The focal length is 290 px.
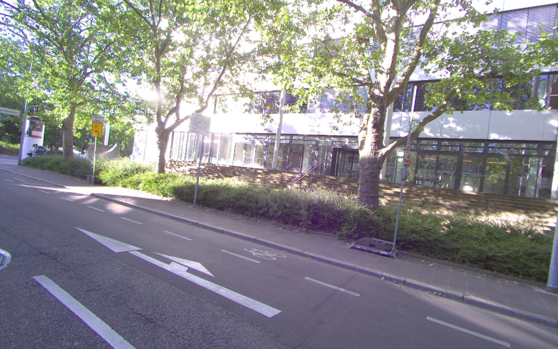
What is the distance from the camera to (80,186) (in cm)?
1421

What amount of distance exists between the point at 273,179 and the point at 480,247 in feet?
42.2

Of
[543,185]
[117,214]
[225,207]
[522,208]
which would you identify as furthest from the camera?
[543,185]

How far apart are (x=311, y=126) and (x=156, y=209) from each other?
15.9 m

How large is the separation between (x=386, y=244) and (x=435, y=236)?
1306mm

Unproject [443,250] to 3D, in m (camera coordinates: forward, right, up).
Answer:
(7.29, 4.16, -1.67)

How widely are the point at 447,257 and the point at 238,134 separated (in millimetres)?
23496

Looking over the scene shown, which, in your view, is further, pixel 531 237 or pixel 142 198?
pixel 142 198

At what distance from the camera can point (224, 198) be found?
1093cm

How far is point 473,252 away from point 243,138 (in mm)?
23901

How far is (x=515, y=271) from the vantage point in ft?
20.8

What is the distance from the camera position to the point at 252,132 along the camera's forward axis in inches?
1043

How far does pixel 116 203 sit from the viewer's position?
1083 centimetres

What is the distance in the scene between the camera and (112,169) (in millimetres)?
15029

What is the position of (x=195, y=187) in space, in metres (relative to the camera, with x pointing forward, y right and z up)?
(12.18, -3.59, -0.23)

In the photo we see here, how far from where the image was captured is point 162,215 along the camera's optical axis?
9.49 meters

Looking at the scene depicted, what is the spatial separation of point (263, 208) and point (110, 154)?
1322 cm

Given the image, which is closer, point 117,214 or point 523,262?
point 523,262

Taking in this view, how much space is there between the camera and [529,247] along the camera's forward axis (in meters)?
6.58

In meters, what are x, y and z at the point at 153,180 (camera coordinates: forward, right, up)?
(13.38, -5.89, 0.10)

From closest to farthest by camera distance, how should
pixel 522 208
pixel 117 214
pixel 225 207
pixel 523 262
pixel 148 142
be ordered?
pixel 523 262 → pixel 117 214 → pixel 225 207 → pixel 522 208 → pixel 148 142

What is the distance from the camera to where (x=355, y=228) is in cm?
808

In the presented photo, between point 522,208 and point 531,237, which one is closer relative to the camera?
point 531,237
